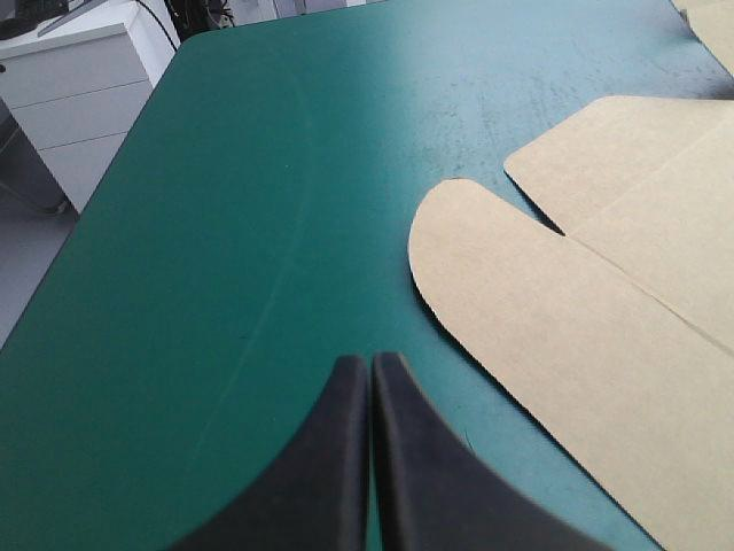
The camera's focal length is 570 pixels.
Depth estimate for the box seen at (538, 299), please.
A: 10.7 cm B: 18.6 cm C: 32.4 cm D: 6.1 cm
C
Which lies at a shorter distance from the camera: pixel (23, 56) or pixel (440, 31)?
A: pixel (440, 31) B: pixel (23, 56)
A
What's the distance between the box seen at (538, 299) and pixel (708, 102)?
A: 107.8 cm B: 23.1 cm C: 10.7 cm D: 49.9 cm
B
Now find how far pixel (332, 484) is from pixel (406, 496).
0.9 cm
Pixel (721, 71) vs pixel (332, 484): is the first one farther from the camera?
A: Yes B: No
A
